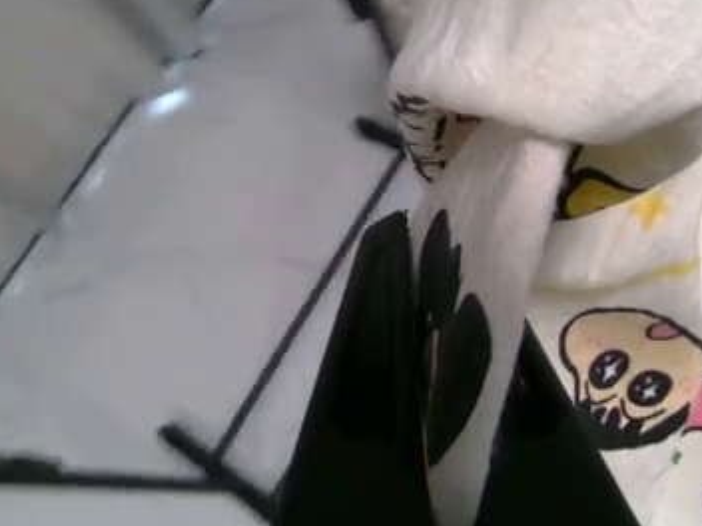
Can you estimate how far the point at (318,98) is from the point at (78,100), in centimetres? I'd say 52.8 centimetres.
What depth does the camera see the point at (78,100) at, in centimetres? Somewhere near 142.0 centimetres.
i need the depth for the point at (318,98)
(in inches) The depth is 55.5 inches.
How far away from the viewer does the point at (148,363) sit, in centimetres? It's roughly 129.9 centimetres from the lens.
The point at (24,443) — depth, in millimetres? About 1323 millimetres.
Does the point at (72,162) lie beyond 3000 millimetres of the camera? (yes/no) No
